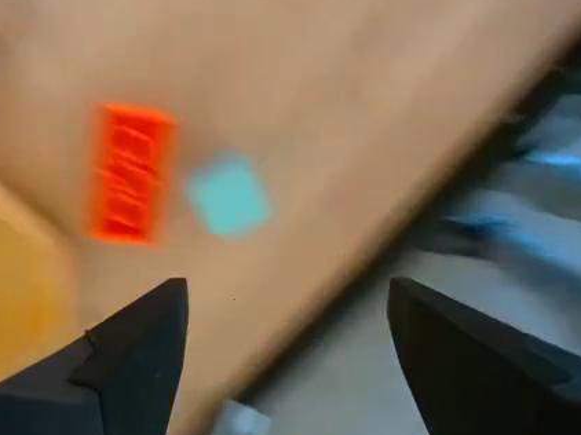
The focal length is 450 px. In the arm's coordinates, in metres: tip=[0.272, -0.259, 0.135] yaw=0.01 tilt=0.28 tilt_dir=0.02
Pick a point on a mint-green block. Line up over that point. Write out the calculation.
Mint-green block: at (229, 196)
Going straight down, the gripper lands at: (197, 185)
Error right in the image ≈ 0.015 m
Error up in the image ≈ -0.005 m
Image right, in the arm's axes = (cos(yaw), sin(yaw)) = (cos(0.01), sin(0.01)) = (1.000, 0.010)
Image up, in the arm's axes = (-sin(yaw), cos(yaw)) = (-0.010, 1.000)
Move = error right × image right + error up × image up = 0.015 × (1.000, 0.010) + (-0.005) × (-0.010, 1.000) = (0.015, -0.005) m
Goal = tip + move = (0.272, -0.259) + (0.015, -0.005) = (0.287, -0.264) m
Distance to move = √(0.015² + (-0.005)²) = 0.016 m
Lined up already (within 0.02 m)? 0.016 < 0.02, so yes
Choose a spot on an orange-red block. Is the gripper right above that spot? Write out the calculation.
Orange-red block: at (130, 172)
Going straight down, the gripper lands at: (197, 185)
Error right in the image ≈ -0.030 m
Error up in the image ≈ 0.007 m
Image right, in the arm's axes = (cos(yaw), sin(yaw)) = (cos(0.01), sin(0.01)) = (1.000, 0.010)
Image up, in the arm's axes = (-sin(yaw), cos(yaw)) = (-0.010, 1.000)
Move = error right × image right + error up × image up = -0.030 × (1.000, 0.010) + 0.007 × (-0.010, 1.000) = (-0.030, 0.007) m
Goal = tip + move = (0.272, -0.259) + (-0.030, 0.007) = (0.242, -0.252) m
Distance to move = √((-0.030)² + 0.007²) = 0.031 m
Lined up (within 0.02 m)? 0.031 ≥ 0.02, so no
